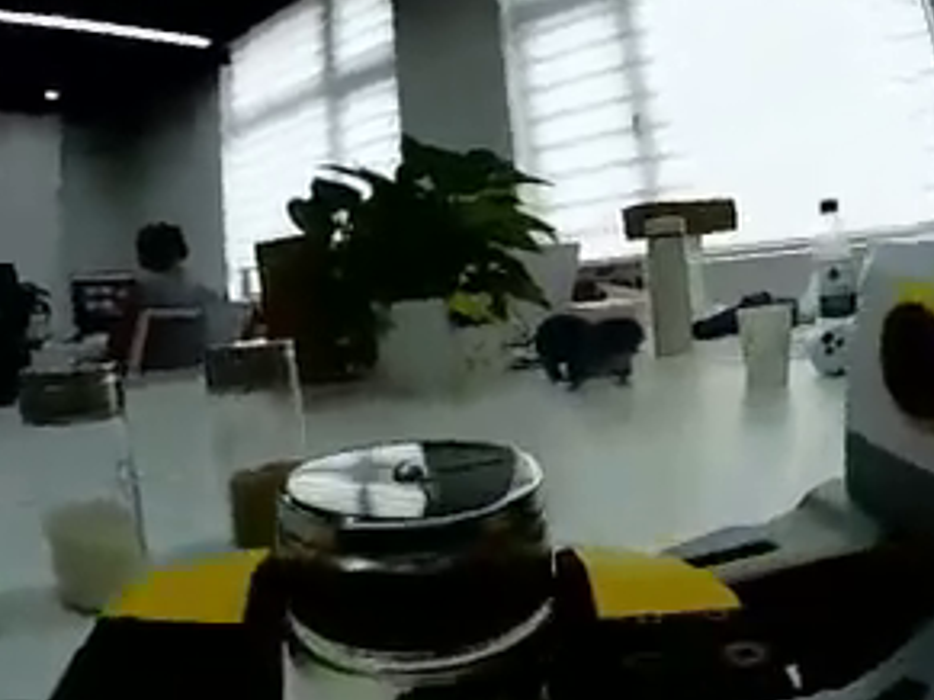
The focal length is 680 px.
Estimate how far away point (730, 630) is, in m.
0.070
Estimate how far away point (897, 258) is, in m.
0.107
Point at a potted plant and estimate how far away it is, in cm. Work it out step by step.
Location: (422, 248)
Endpoints: (314, 304), (543, 221)
Apparent span = √((543 - 314)² + (304 - 221)²) = 244 px
Real span ≈ 37.1 cm
Depth = focal length × real span / apparent span = 680 × 37.1 / 244 = 103.4 cm
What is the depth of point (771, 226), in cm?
209.0
